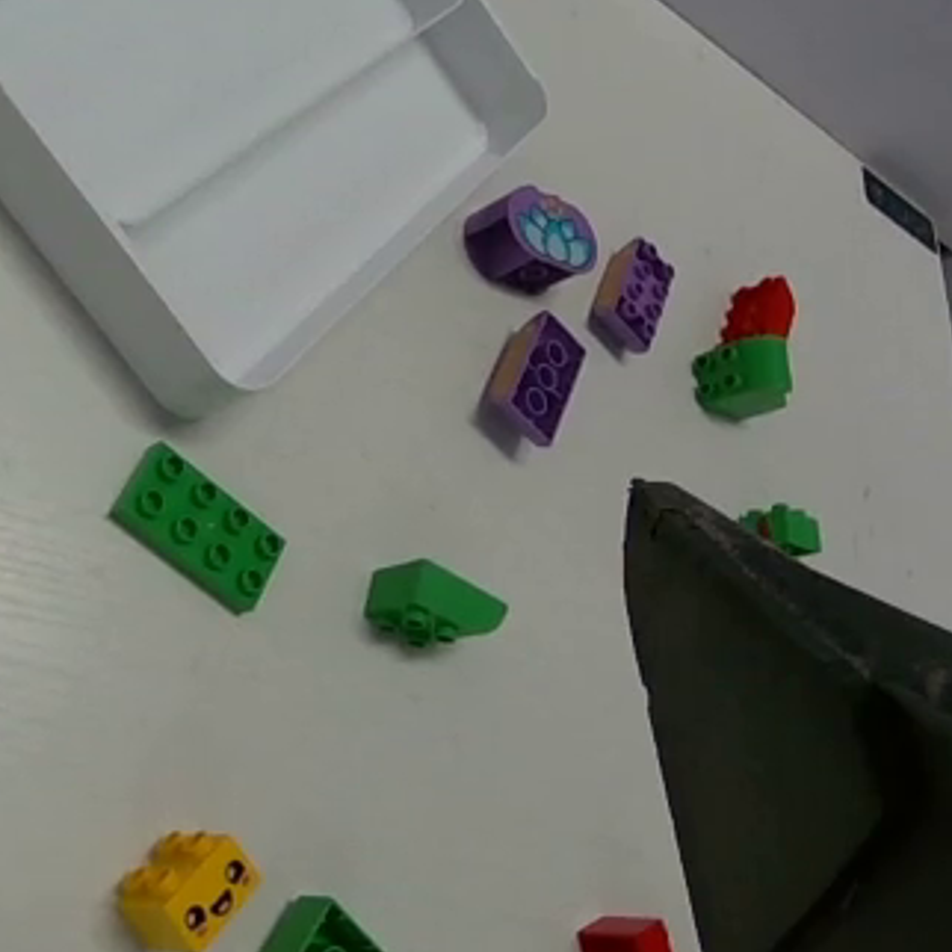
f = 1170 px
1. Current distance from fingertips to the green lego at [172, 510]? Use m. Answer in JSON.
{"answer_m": 0.272}
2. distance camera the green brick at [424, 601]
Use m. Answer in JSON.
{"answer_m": 0.447}
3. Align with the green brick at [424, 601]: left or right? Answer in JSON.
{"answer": "right"}
